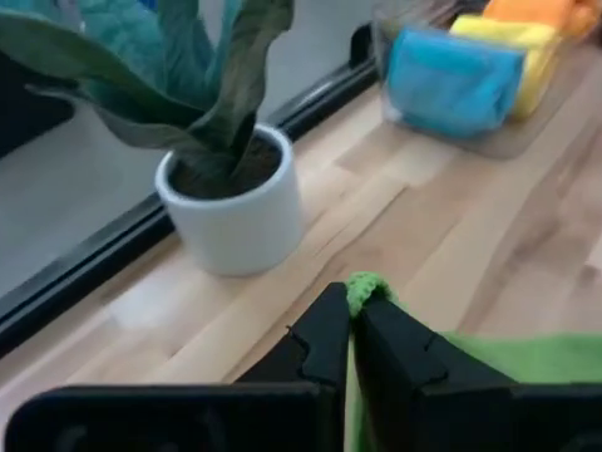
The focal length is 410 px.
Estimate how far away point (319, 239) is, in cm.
32.4
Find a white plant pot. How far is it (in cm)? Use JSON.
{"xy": [240, 231], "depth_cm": 27.4}
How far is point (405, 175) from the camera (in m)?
0.363
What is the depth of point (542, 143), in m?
0.369
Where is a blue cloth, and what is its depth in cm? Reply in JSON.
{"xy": [454, 75], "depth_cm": 34.3}
